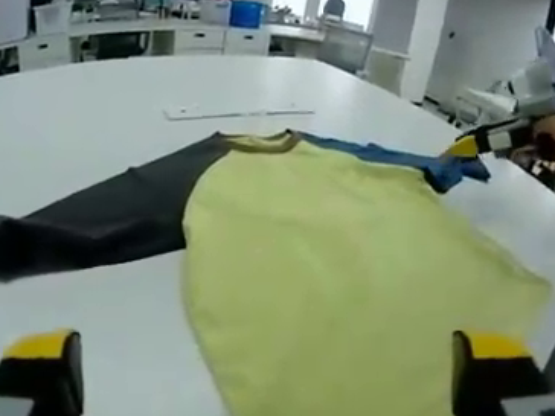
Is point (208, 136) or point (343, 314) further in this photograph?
point (208, 136)

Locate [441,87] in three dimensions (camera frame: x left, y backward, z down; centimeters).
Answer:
(-266.4, -446.0, -191.9)

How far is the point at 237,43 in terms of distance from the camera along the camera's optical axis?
2.310 metres

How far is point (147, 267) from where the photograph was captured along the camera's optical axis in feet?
0.797

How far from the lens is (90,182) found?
1.061 feet

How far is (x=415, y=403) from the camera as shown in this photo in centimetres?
17.4

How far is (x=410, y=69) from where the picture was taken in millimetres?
3904

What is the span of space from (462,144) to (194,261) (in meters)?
0.395

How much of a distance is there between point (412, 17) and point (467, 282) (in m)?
4.382

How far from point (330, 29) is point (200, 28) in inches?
46.70

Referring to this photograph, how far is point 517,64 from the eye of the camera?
3295 mm

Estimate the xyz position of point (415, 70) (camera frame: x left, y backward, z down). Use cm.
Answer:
(-196.6, -395.8, -191.7)

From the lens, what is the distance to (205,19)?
2623 millimetres

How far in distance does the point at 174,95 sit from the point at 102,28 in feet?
6.829

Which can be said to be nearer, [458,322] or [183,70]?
[458,322]

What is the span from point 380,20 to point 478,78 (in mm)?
1719

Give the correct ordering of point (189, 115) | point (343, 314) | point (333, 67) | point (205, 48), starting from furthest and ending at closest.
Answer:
1. point (205, 48)
2. point (333, 67)
3. point (189, 115)
4. point (343, 314)

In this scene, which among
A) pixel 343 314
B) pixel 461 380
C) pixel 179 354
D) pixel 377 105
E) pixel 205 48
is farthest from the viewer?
pixel 205 48

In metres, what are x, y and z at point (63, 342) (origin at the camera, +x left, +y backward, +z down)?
(0.067, -0.079, 0.043)

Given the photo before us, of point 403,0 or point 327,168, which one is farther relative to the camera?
point 403,0

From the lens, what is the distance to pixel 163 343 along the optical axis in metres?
0.191

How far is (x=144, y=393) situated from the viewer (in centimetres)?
15.8

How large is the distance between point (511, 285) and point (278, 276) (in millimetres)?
266
